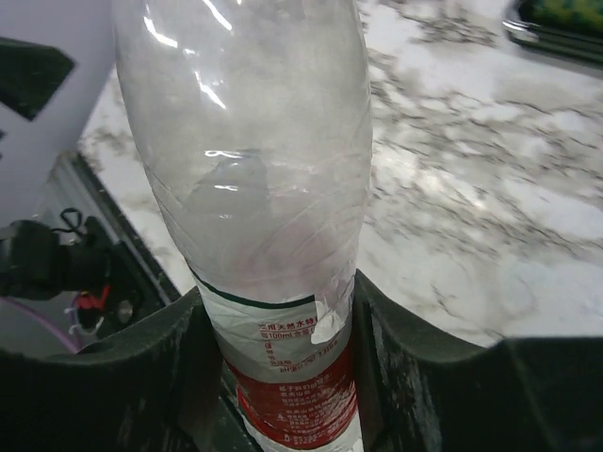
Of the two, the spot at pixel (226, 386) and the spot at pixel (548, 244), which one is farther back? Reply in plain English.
the spot at pixel (226, 386)
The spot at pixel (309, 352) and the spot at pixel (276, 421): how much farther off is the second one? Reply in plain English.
The spot at pixel (276, 421) is farther by 2.4 centimetres.
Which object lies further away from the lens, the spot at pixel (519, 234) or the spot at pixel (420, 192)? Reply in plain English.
the spot at pixel (420, 192)
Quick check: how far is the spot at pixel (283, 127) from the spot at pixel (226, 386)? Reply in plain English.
approx 38.2 centimetres
